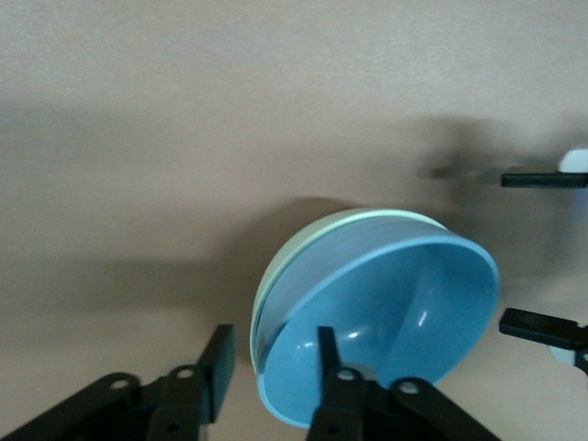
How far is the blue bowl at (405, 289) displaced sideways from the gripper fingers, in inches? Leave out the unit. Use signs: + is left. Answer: -3.1
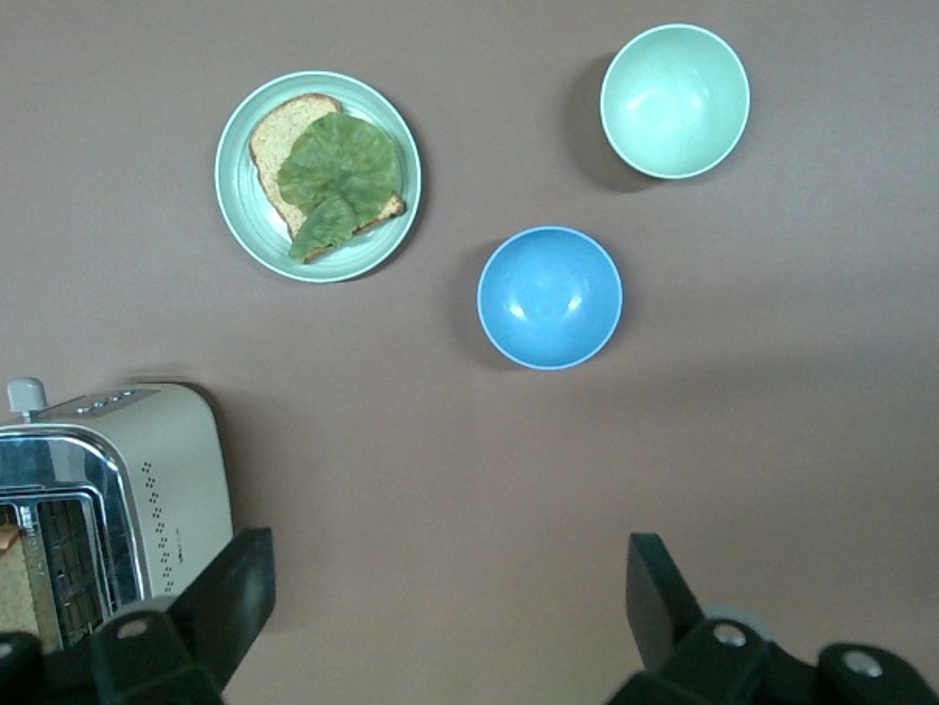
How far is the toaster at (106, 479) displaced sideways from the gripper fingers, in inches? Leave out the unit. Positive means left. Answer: 11.2
